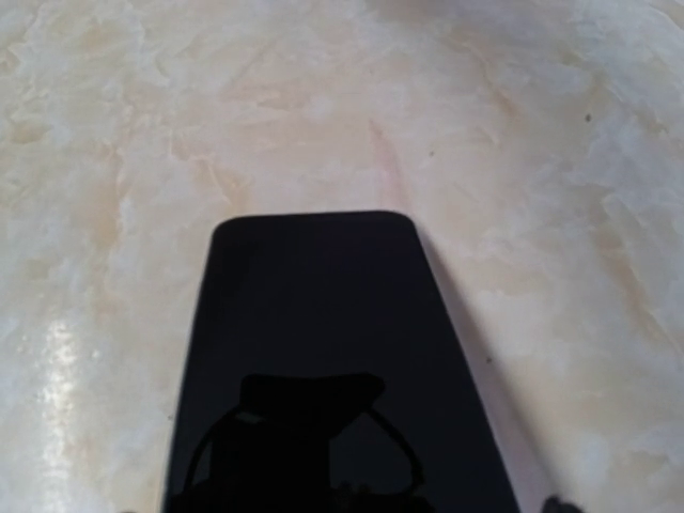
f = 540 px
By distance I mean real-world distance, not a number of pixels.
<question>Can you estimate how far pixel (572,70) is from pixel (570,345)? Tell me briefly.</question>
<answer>Straight line: 151 millimetres.</answer>
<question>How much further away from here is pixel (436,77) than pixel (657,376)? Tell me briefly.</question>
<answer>Around 77 millimetres deeper.</answer>
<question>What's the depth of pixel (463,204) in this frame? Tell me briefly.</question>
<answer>Approximately 206 millimetres.</answer>
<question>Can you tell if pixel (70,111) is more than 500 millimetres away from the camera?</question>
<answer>No.</answer>
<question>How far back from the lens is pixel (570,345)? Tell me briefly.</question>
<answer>Its depth is about 176 millimetres.</answer>
